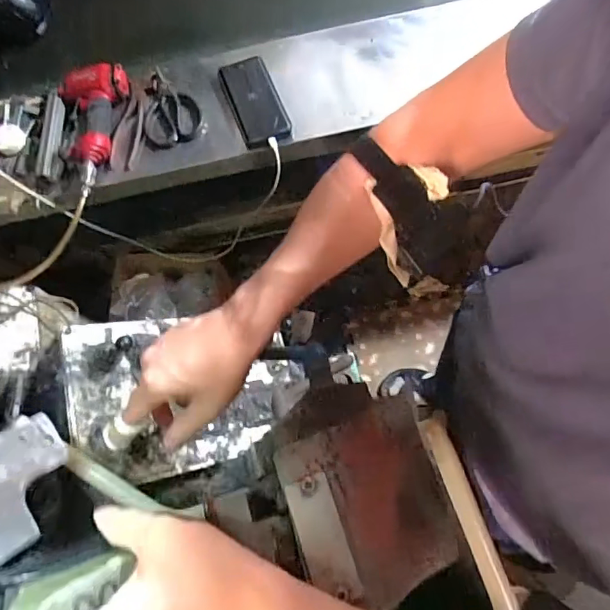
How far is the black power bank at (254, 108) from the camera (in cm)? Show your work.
Edges: (243, 59), (279, 144)
True size ≈ 15.8 cm
Size in pixels = √((279 - 243)² + (144 - 59)²) = 92 px
Focal length ≈ 500 px
Distance = focal length · true size / size in pixels = 500 · 15.8 / 92 = 85.9 cm
